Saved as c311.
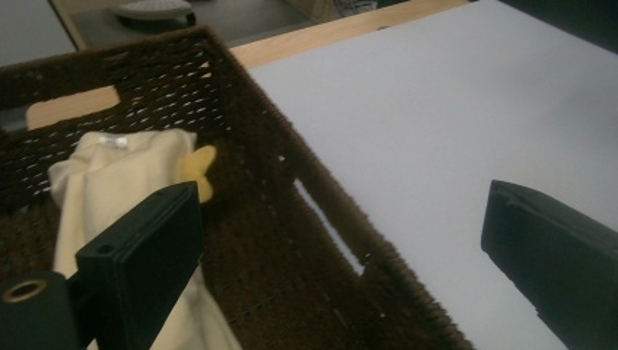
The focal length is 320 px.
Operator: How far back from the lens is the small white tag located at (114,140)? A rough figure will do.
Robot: 10 inches
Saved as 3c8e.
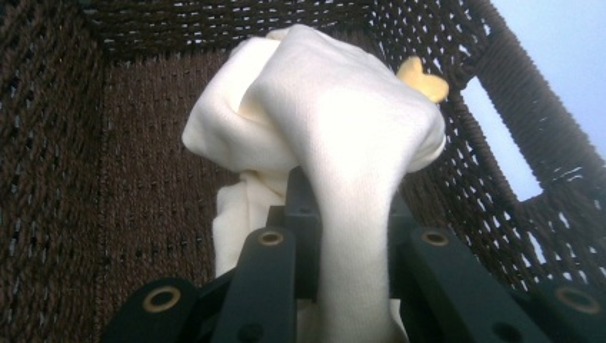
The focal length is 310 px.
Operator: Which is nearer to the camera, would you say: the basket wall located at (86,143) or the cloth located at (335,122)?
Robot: the cloth
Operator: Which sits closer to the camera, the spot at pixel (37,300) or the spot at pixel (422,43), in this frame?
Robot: the spot at pixel (37,300)
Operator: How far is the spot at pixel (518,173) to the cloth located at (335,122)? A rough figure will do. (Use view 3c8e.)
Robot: 9 inches
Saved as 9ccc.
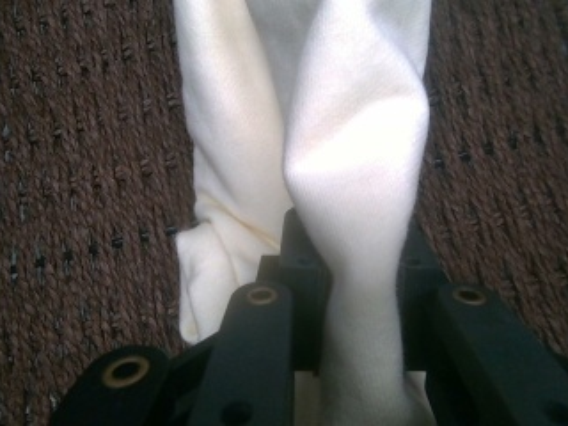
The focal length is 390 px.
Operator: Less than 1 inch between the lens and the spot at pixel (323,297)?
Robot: no
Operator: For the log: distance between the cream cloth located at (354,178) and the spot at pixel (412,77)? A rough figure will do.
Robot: 1 inch
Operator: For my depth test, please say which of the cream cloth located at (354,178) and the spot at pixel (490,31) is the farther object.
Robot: the spot at pixel (490,31)
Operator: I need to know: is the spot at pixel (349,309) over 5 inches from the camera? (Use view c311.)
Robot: yes
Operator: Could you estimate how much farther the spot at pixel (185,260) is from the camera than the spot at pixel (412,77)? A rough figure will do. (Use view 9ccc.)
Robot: 2 inches
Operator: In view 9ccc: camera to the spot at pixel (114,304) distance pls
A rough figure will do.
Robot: 6 inches
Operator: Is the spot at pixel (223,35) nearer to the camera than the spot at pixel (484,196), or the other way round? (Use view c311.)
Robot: the spot at pixel (484,196)
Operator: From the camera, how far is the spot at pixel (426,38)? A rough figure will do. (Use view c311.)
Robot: 20 inches
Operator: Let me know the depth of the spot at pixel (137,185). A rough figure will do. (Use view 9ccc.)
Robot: 6 inches
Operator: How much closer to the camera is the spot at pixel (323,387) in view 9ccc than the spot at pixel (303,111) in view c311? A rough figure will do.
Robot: 12 inches
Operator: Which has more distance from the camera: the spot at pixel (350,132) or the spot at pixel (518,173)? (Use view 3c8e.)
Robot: the spot at pixel (518,173)
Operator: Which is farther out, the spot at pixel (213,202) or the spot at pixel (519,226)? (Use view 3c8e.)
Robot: the spot at pixel (213,202)
